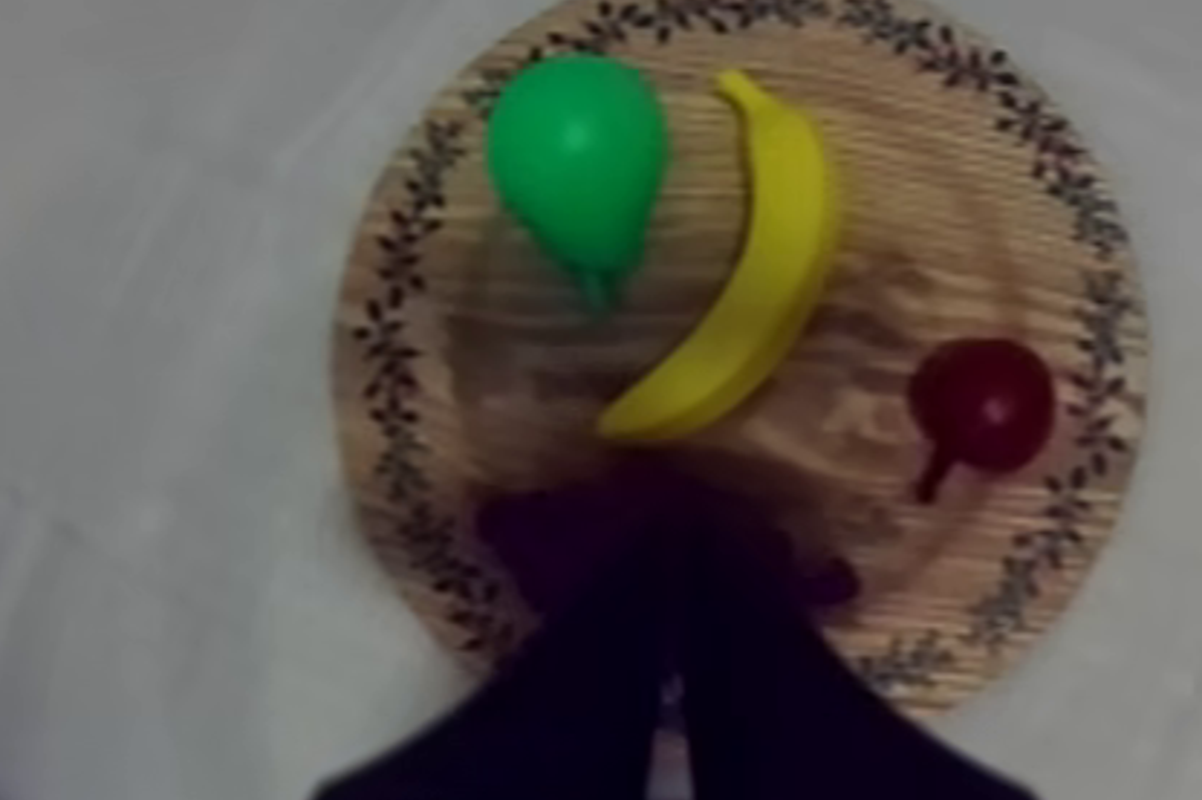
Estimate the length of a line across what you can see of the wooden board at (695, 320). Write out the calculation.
Actual size ≈ 30.5 cm
Endpoints: (344, 280), (1142, 371)
Size in the image = √((1142 - 344)² + (371 - 280)²) = 803 px
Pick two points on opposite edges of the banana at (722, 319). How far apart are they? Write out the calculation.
Actual size ≈ 12.4 cm
Endpoints: (683, 434), (795, 109)
Size in the image = √((795 - 683)² + (434 - 109)²) = 344 px
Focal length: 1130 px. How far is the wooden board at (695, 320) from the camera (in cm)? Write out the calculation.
Distance from the camera = focal length × actual size / size in the image = 1130 × 30.5 / 803 = 42.9 cm
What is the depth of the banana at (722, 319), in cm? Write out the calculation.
Distance from the camera = focal length × actual size / size in the image = 1130 × 12.4 / 344 = 40.7 cm
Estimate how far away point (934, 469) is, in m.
0.402
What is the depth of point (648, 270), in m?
0.423
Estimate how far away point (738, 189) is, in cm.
42.7
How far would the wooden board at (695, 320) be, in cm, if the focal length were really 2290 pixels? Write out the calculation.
Distance from the camera = focal length × actual size / size in the image = 2290 × 30.5 / 803 = 87.0 cm
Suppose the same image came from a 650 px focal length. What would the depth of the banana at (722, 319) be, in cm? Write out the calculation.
Distance from the camera = focal length × actual size / size in the image = 650 × 12.4 / 344 = 23.4 cm
